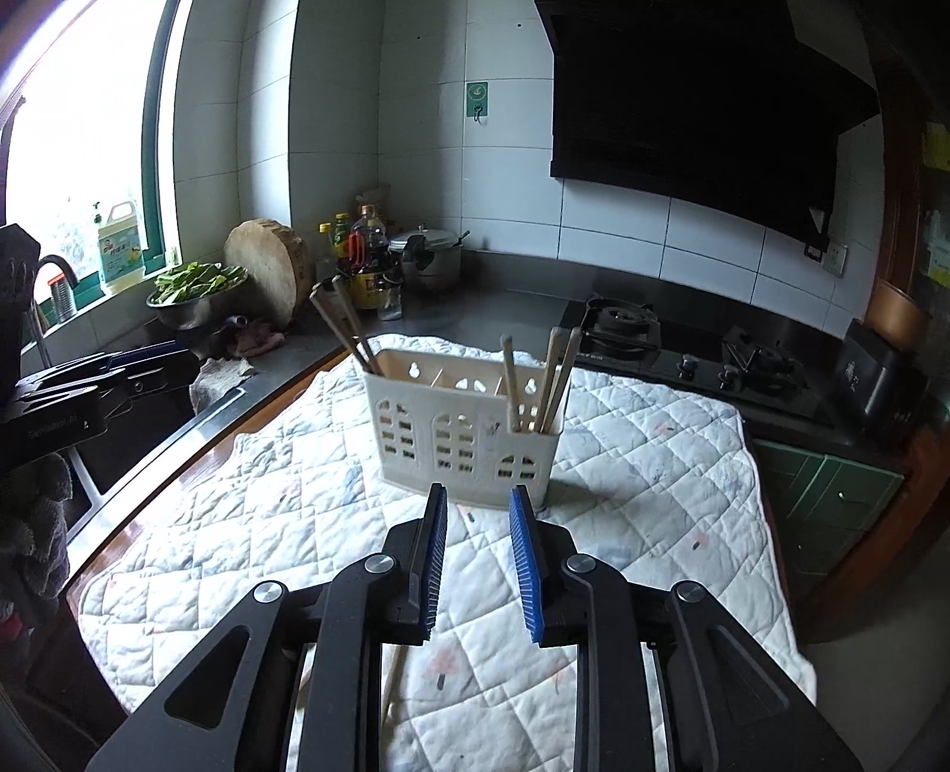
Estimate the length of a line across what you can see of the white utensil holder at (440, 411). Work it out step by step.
Physical size ≈ 18.2 cm
Opposite edges: (373, 418), (558, 443)
Size in pixels = √((558 - 373)² + (443 - 418)²) = 187 px
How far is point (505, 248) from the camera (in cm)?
110.7
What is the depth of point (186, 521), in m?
0.33
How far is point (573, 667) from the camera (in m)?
0.23
